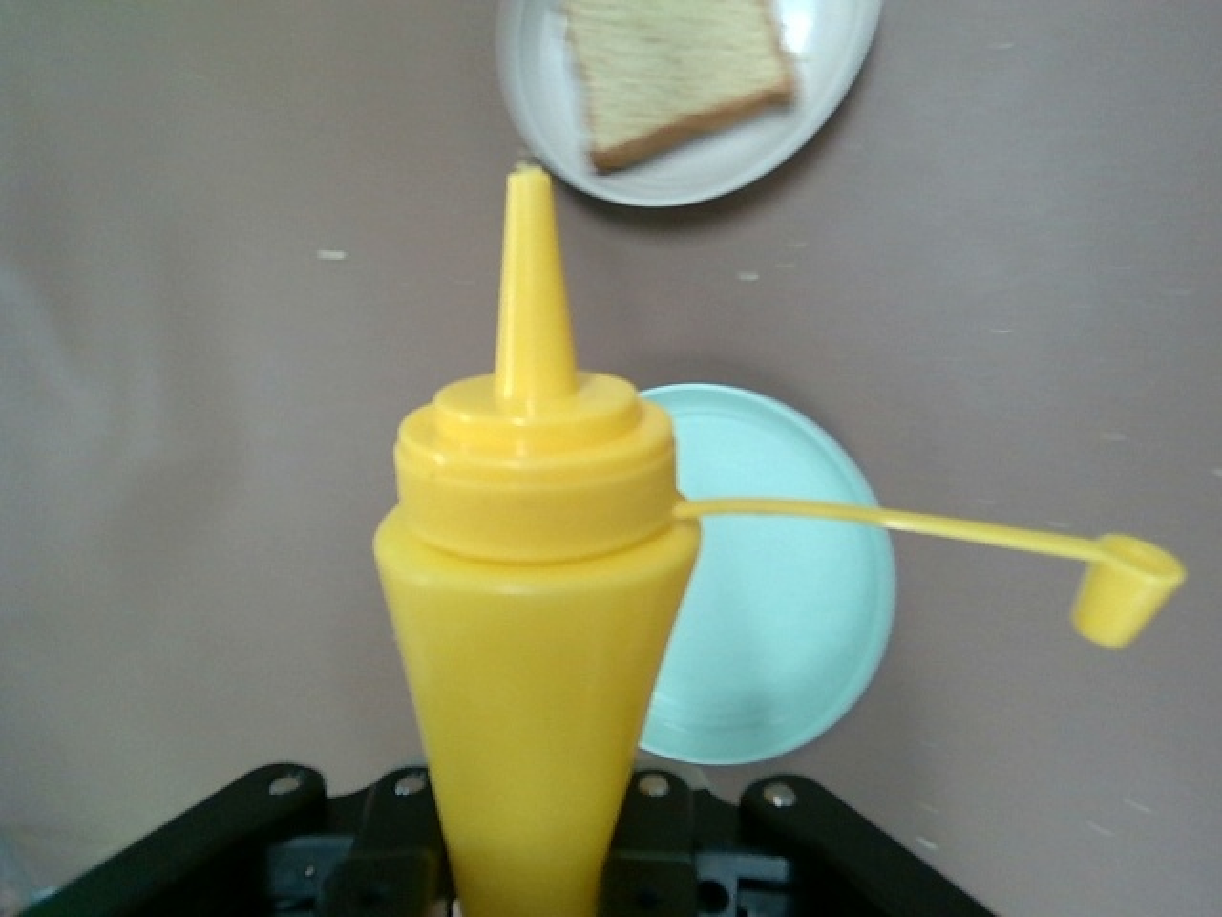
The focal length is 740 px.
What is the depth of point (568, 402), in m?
0.093
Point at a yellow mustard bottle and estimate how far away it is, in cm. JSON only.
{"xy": [537, 554], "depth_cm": 8.6}
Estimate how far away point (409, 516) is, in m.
0.091
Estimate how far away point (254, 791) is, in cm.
11.0
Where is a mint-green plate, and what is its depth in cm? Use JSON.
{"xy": [783, 629], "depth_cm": 38.9}
